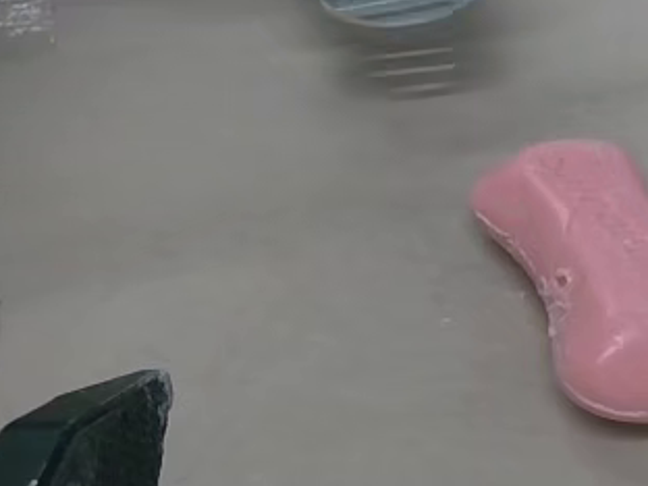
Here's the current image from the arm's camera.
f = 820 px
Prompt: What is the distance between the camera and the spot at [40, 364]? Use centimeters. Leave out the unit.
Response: 19.4

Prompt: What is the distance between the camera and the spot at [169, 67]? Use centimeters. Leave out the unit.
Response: 29.7

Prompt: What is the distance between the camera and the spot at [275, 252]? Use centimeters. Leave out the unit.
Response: 21.7

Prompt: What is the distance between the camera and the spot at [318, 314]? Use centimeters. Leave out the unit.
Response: 19.8

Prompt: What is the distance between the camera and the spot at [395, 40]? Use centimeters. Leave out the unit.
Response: 30.1

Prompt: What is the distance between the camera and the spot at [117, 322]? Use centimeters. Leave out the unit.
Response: 20.2

